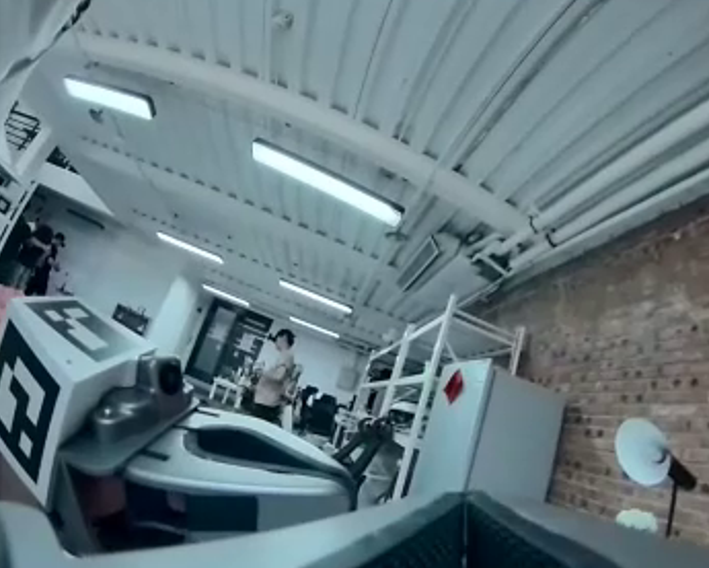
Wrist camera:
Depth-wise, which is further back, the lamp @ 644,453 or the surface at 560,143?

surface at 560,143

Is the surface at 465,42 farther from the camera than the surface at 418,352, or is it the other way around?

surface at 418,352

If I'm looking through this camera, how far away is the surface at 338,231 (centimetres)?

362

how far behind the surface at 516,134, depth-wise, is the surface at 210,309 (centimetres)?

433

How far from the camera would you say the surface at 350,336 is (centimetres)?

506

